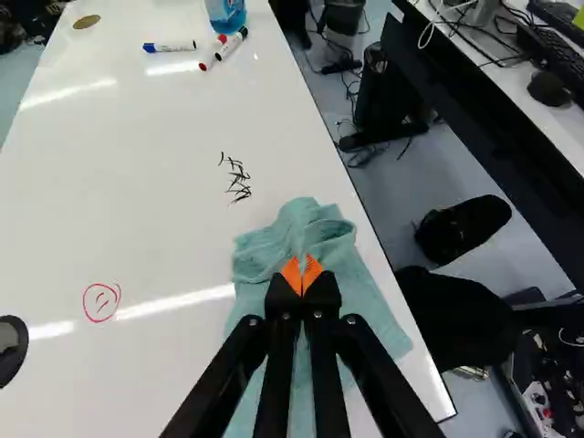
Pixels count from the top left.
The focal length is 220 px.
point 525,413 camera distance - 74.3 cm
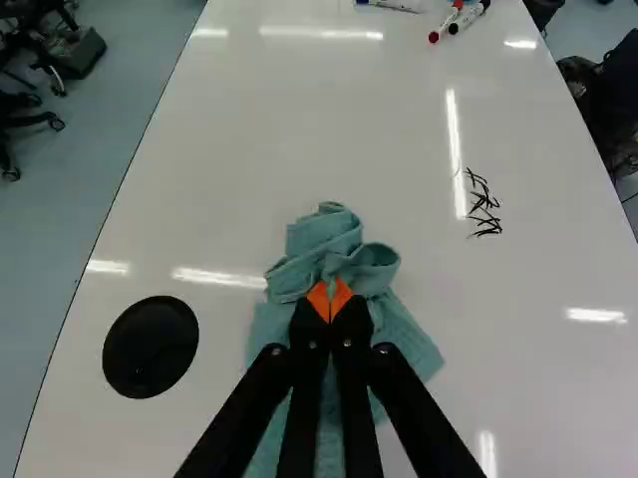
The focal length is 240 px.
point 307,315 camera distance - 14.2 cm
